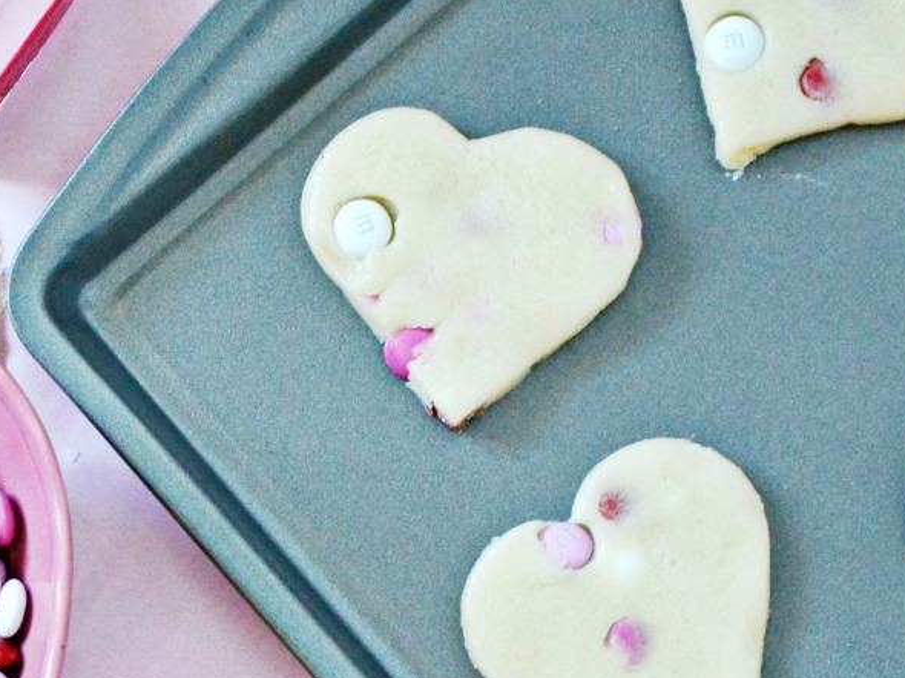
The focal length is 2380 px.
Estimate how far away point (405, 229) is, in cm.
49.8
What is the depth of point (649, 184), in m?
0.506
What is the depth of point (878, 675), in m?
0.495
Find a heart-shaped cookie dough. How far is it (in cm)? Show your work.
Pixel: (468, 249)
Endpoints: (301, 201), (623, 289)
Size in the image = √((623 - 301)² + (289 - 201)²) = 334 px
True size ≈ 7.0 cm
Distance = focal length × true size / size in the image = 2380 × 7.0 / 334 = 49.9 cm
